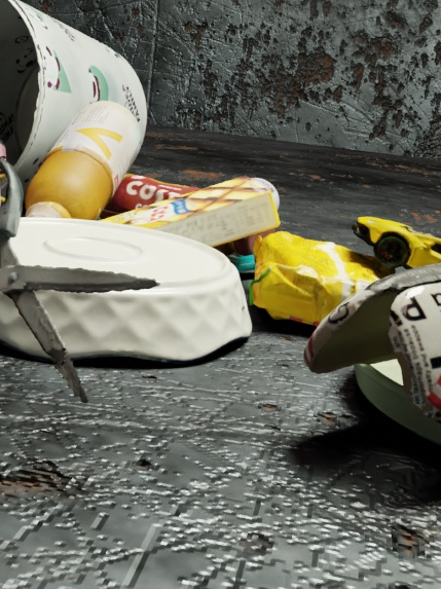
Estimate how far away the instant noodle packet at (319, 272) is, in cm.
65.5
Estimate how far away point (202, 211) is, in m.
0.827
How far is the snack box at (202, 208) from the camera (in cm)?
74.5
